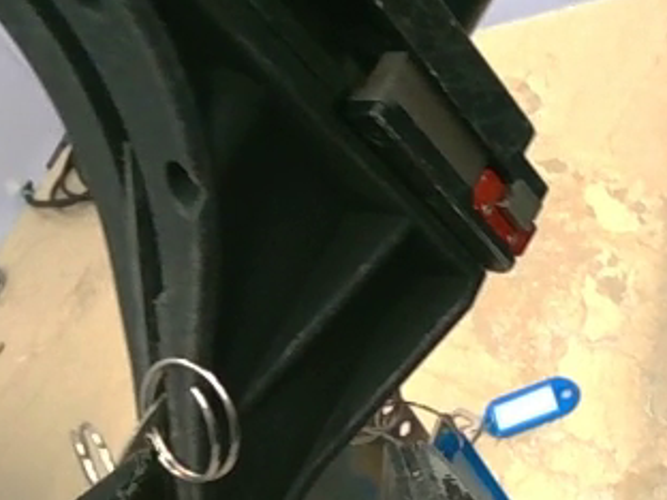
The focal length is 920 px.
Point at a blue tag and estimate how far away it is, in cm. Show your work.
Location: (537, 404)
Opposite edges: (485, 425), (579, 388)
Size in the image = sqrt((579 - 485)^2 + (425 - 388)^2) = 101 px
Physical size: about 4.8 cm
Distance = focal length * physical size / size in the image = 920 * 4.8 / 101 = 43.7 cm
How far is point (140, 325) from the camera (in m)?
0.168
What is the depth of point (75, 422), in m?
0.630
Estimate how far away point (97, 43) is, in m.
0.142
